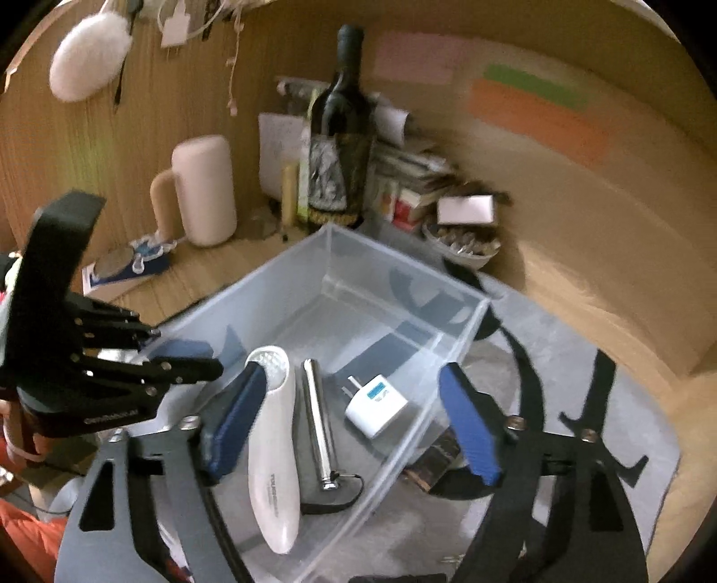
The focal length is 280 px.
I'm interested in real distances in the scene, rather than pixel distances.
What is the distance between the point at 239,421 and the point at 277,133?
41.0 centimetres

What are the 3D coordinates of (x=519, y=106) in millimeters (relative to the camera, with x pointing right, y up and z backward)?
(218, 249, -246)

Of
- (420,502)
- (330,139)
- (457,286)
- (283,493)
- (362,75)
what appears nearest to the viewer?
(283,493)

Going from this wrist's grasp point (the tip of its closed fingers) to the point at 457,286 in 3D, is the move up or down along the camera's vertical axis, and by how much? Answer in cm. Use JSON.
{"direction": "up", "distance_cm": 4.5}

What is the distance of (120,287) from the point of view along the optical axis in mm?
268

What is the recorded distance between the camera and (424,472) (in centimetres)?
16.3

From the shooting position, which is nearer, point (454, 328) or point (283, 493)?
point (283, 493)

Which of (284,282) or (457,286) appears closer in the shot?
(457,286)

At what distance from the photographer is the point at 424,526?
139 mm

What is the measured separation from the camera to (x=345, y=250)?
0.261m

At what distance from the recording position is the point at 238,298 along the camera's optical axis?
19.6cm

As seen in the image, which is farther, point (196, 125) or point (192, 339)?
point (196, 125)

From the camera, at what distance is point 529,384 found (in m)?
0.230

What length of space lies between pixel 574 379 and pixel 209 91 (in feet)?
1.949

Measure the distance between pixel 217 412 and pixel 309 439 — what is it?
0.129 metres

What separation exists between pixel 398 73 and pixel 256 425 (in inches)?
19.52

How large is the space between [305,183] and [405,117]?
166mm

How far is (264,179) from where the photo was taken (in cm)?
42.4

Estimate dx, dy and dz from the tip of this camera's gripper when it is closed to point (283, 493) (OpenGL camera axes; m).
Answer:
(-0.042, -0.082, -0.004)

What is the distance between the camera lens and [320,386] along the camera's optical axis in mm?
203

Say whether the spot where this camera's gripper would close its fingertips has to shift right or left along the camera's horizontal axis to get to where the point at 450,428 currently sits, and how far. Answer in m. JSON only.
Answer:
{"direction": "right", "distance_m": 0.077}

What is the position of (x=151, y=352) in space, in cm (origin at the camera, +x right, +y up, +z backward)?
(-12.9, -3.5, -14.2)

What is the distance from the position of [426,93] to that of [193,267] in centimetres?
42.5

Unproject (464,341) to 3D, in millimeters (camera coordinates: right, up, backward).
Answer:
(75, -29, -174)

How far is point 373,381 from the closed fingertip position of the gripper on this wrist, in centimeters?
5.9

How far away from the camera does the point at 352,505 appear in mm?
150

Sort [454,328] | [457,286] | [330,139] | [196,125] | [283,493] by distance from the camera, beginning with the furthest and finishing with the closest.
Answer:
[196,125] > [330,139] > [454,328] > [457,286] > [283,493]
